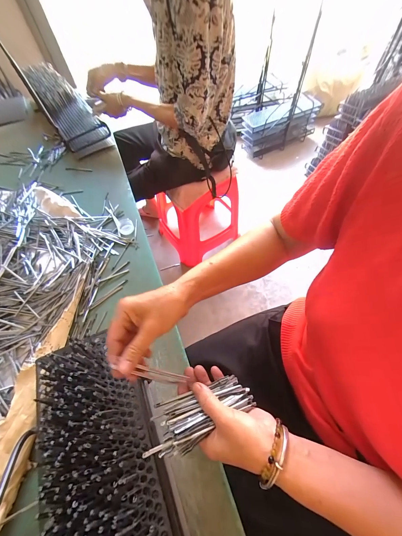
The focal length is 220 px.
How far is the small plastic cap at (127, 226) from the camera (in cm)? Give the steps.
Edge pixels: (126, 218), (126, 236)
Real size ≈ 4.9 cm
Size in the image = 236 - 218 = 18 px
Distance = focal length * real size / size in the image = 220 * 4.9 / 18 = 59.9 cm
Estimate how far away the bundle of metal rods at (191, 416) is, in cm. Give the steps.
Edge pixels: (145, 452), (252, 409)
Real size ≈ 14.4 cm
Size in the image = sqrt((252 - 145)^2 + (452 - 409)^2) = 115 px
Distance = focal length * real size / size in the image = 220 * 14.4 / 115 = 27.5 cm
